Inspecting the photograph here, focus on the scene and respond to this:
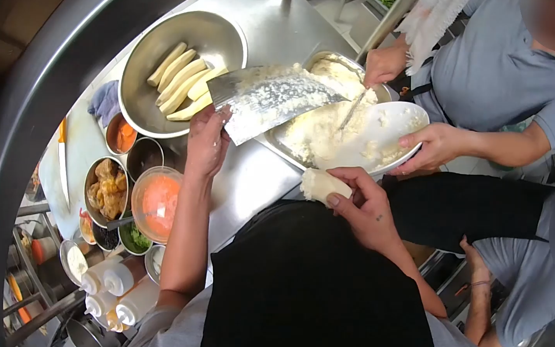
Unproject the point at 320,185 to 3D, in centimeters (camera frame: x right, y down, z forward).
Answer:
(5.8, 1.5, 31.8)

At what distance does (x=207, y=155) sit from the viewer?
346 mm

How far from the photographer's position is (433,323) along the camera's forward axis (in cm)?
18.1

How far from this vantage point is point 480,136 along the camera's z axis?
31.5 cm

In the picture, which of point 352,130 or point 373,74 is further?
point 352,130

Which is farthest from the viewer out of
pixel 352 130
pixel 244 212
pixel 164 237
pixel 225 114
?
pixel 244 212

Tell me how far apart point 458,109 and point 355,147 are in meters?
0.355

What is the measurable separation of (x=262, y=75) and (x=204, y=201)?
230 millimetres

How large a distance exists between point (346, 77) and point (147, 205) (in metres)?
0.587

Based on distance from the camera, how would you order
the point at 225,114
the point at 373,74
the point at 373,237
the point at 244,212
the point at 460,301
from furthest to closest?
1. the point at 460,301
2. the point at 244,212
3. the point at 373,74
4. the point at 225,114
5. the point at 373,237

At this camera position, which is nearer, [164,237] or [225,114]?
[225,114]

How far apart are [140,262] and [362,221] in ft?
1.754

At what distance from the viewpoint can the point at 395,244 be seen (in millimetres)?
310

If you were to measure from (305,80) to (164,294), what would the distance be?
1.505 ft

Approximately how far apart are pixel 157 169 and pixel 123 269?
0.839 feet

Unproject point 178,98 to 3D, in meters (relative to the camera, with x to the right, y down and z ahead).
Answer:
(-0.270, -0.201, 0.583)

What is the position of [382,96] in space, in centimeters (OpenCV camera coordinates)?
(28.6, -21.9, 59.2)

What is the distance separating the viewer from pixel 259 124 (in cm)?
36.8

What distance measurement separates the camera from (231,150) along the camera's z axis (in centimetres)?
64.4

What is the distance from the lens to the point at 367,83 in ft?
1.652

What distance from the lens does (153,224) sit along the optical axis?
1.444 ft

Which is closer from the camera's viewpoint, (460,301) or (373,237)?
(373,237)

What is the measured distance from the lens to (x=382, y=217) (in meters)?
0.306
